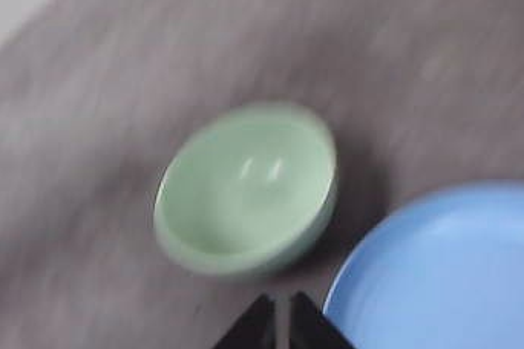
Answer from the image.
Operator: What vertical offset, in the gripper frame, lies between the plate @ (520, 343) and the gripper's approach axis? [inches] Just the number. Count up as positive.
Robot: -6.8
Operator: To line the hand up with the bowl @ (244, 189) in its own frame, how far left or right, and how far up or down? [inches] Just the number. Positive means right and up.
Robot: (-1.1, -5.9)
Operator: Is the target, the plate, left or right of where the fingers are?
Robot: right
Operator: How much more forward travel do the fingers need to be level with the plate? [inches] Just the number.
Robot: 8.8
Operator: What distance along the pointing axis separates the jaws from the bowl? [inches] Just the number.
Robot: 15.3
